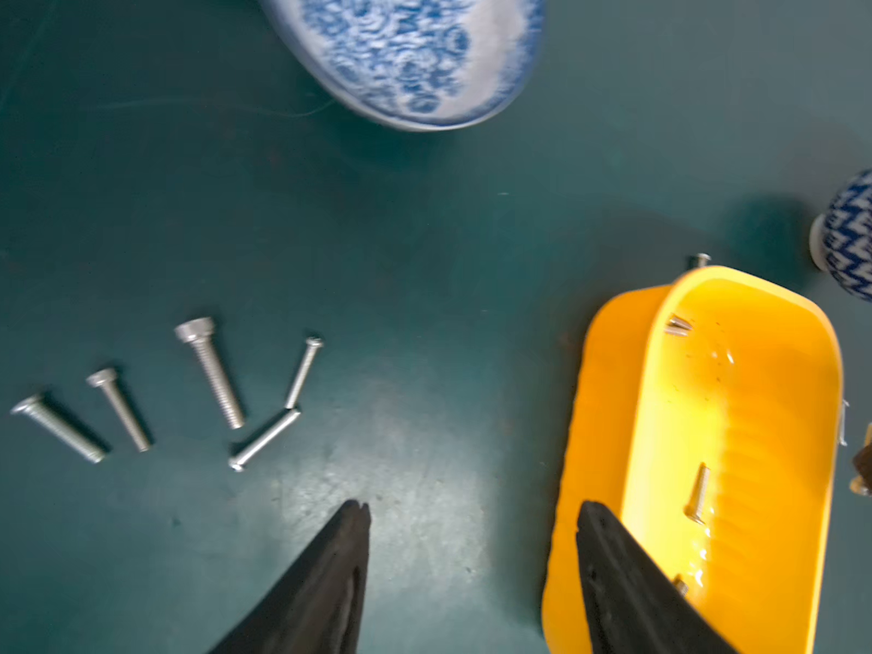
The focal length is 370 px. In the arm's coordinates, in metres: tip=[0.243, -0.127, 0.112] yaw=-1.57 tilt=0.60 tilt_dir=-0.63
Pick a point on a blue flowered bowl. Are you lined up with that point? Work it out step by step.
Blue flowered bowl: pixel (427, 64)
Spot straight below the gripper: (401, 420)
Offset right in the picture ~ 0.011 m
Offset up in the picture ~ 0.170 m
Picture right, in the arm's axes = (cos(yaw), sin(yaw)) = (cos(-1.57), sin(-1.57)) = (0.001, -1.000)
Picture up, in the arm's axes = (-sin(yaw), cos(yaw)) = (1.000, 0.001)
Move = offset right * picture right + offset up * picture up = 0.011 * (0.001, -1.000) + 0.170 * (1.000, 0.001) = (0.170, -0.011) m
Target = tip + move = (0.243, -0.127) + (0.170, -0.011) = (0.413, -0.138) m
Length of the move = sqrt(0.170**2 + (-0.011)**2) = 0.170 m
Lined up (within 0.02 m)? 0.170 >= 0.02, so no
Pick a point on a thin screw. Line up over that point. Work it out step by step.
Thin screw: pixel (100, 380)
Spot straight below the gripper: (401, 420)
Offset right in the picture ~ -0.120 m
Offset up in the picture ~ 0.028 m
Picture right, in the arm's axes = (cos(yaw), sin(yaw)) = (cos(-1.57), sin(-1.57)) = (0.001, -1.000)
Picture up, in the arm's axes = (-sin(yaw), cos(yaw)) = (1.000, 0.001)
Move = offset right * picture right + offset up * picture up = -0.120 * (0.001, -1.000) + 0.028 * (1.000, 0.001) = (0.028, 0.120) m
Target = tip + move = (0.243, -0.127) + (0.028, 0.120) = (0.271, -0.007) m
Length of the move = sqrt(0.028**2 + 0.120**2) = 0.123 m
Lined up before moving (within 0.02 m)? 0.123 >= 0.02, so no
